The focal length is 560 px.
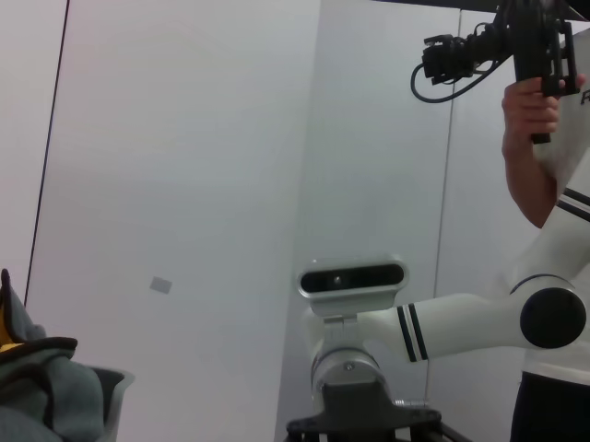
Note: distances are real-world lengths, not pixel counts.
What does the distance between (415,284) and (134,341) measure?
2.285 ft

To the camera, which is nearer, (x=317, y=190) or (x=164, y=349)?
(x=164, y=349)

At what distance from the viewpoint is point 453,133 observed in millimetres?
1291

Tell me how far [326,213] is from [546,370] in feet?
1.798

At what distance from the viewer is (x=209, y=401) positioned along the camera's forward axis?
82.6cm

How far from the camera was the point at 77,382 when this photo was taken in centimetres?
44.0

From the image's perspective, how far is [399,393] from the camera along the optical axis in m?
1.319

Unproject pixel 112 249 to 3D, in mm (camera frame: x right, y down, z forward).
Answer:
(-250, 36, 802)

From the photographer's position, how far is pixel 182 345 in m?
0.821

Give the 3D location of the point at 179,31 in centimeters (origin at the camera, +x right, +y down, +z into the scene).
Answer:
(-15.5, -27.2, 79.9)

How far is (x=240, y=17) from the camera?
805mm

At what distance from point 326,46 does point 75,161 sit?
0.688m

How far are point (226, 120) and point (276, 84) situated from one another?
0.291 ft

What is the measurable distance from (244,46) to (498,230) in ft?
2.567

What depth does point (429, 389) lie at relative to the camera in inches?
51.65

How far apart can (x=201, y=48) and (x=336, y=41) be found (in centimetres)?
54.5

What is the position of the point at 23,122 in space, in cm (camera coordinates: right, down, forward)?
(-34.2, -13.0, 73.1)

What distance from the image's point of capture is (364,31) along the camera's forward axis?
4.185 feet

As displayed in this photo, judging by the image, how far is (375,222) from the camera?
1.277 meters

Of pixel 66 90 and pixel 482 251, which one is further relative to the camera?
pixel 482 251
